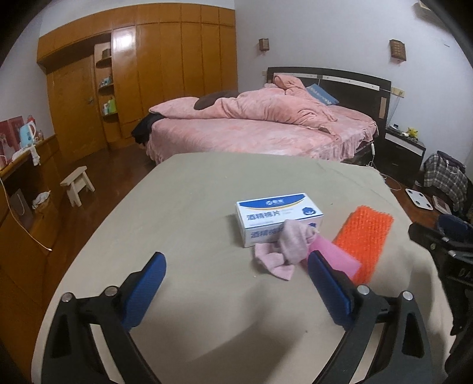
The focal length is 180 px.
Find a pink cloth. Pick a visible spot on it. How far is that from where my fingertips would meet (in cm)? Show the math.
Where the fingertips would meet: pixel (236, 248), depth ~ 13.1 cm
Pink cloth: pixel (280, 256), depth ~ 17.7 cm
Ahead = object depth - fingertip depth = 17.7 - 13.1 = 4.6 cm
Right of the fingertips ~ 4.5 cm
Down from the fingertips ~ 2.2 cm
Distance = sqrt(ahead**2 + right**2 + down**2) = sqrt(4.6**2 + 4.5**2 + 2.2**2) = 6.8 cm
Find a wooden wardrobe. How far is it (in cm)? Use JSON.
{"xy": [192, 51], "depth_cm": 224.6}
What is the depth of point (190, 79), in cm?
254.5
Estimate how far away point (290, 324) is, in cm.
13.7
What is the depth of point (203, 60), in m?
2.459
